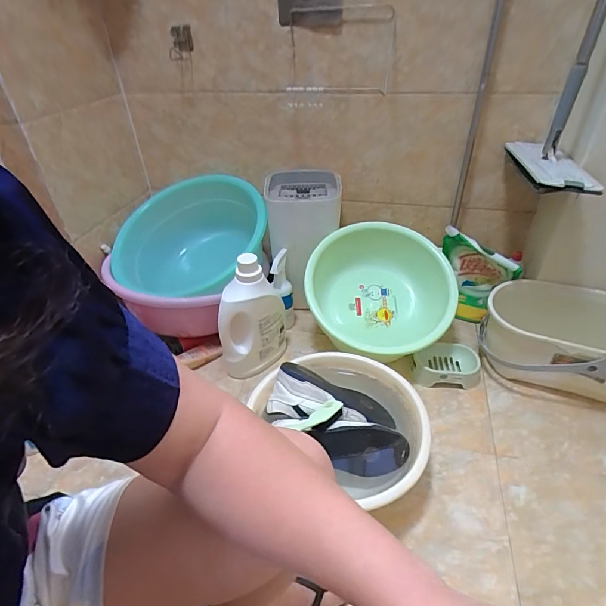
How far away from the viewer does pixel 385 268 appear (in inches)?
43.98

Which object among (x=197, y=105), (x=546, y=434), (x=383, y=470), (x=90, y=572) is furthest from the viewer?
(x=197, y=105)

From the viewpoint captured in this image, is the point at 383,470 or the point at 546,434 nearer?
the point at 383,470

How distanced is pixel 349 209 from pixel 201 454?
1.019 meters

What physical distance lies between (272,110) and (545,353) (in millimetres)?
869

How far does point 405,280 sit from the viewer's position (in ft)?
3.617

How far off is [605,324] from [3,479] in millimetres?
1040

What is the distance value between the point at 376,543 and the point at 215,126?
3.522 ft

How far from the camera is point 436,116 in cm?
99.8

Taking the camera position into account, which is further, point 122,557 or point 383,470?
point 383,470

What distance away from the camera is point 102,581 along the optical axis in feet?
1.167

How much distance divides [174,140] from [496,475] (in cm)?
113.5

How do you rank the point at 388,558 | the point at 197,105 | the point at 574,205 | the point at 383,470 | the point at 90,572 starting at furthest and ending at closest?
1. the point at 197,105
2. the point at 574,205
3. the point at 383,470
4. the point at 90,572
5. the point at 388,558

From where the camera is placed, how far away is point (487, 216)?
110.3 cm

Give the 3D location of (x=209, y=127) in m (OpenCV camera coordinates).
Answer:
(-0.257, -0.480, 1.080)

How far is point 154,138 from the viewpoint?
3.613 ft

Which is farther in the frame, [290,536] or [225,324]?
[225,324]

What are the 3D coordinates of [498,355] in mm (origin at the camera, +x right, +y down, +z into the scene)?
(464, 124, 940)

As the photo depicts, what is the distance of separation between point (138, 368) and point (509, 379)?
0.934 metres

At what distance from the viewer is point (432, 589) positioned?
0.254 m

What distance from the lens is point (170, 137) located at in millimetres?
1099

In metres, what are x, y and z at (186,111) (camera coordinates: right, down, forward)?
(-0.310, -0.510, 1.052)

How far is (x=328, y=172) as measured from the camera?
1074 mm
